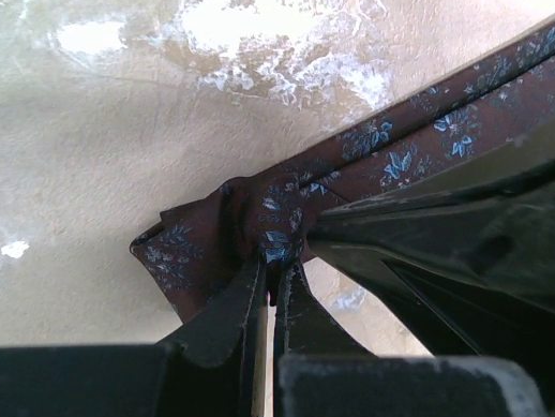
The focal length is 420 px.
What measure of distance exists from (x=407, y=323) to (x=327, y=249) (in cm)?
3.3

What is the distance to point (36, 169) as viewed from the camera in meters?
0.14

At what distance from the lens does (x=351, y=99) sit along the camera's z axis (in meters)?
0.18

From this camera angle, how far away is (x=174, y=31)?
14.4 centimetres

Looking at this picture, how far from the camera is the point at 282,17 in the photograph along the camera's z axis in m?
0.16

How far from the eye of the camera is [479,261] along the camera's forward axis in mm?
72

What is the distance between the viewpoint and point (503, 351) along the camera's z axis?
9.3cm

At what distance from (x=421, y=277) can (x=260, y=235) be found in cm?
5.0

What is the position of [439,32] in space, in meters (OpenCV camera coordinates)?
(0.078, -0.084, 0.192)

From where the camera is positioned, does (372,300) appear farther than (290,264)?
Yes

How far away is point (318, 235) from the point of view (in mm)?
134

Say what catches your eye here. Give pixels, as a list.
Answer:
- tie [270, 209]

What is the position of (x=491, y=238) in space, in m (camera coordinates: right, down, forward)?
(0.038, 0.005, 0.073)

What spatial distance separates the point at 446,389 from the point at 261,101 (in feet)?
0.47

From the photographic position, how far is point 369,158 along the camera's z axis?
18.2 cm

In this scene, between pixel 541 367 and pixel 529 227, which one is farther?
pixel 541 367

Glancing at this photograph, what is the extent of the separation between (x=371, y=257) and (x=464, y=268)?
0.04m

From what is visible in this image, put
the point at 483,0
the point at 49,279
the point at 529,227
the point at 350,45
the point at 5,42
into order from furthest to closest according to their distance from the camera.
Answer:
the point at 483,0 > the point at 350,45 > the point at 49,279 > the point at 5,42 > the point at 529,227
